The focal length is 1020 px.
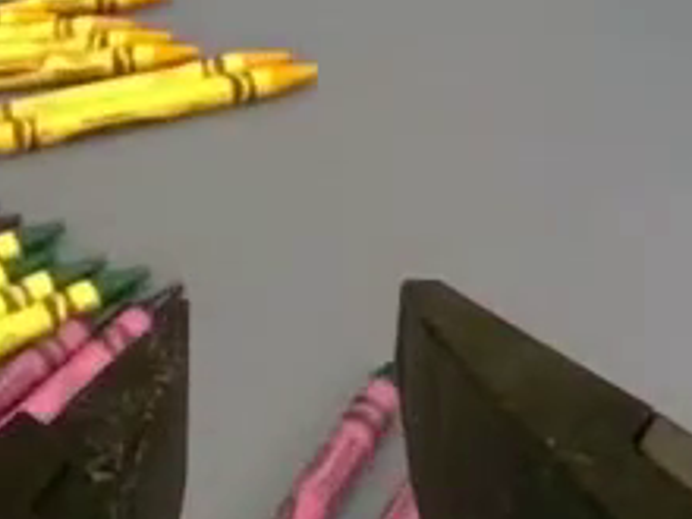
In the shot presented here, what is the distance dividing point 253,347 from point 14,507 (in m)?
0.164

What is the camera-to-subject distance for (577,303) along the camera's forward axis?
0.233 metres

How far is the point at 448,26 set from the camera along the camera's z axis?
30.1 cm

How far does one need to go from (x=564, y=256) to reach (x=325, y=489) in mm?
82

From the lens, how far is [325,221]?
0.249 m

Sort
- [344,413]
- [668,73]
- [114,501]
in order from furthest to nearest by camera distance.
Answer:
[668,73], [344,413], [114,501]

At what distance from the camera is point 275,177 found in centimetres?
25.9

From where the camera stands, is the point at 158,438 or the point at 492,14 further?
the point at 492,14

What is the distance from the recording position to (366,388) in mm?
210

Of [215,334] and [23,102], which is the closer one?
[215,334]

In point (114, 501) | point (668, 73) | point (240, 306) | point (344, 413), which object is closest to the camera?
point (114, 501)

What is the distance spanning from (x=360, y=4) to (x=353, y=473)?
0.524 feet

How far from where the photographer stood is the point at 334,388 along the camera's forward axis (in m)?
0.218

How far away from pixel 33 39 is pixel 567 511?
0.258 meters

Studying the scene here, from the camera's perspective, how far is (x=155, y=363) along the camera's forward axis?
0.084 metres

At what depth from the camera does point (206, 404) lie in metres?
0.214

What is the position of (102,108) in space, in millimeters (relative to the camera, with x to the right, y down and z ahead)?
(-66, -41, 269)

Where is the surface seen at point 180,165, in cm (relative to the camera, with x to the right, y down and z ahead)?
(-4.4, -2.5, 26.3)

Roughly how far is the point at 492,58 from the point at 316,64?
0.160 feet

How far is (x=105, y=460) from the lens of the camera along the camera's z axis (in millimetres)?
67

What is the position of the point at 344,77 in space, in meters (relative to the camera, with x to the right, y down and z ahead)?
(-0.001, -0.051, 0.286)

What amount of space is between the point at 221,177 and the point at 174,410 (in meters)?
0.180
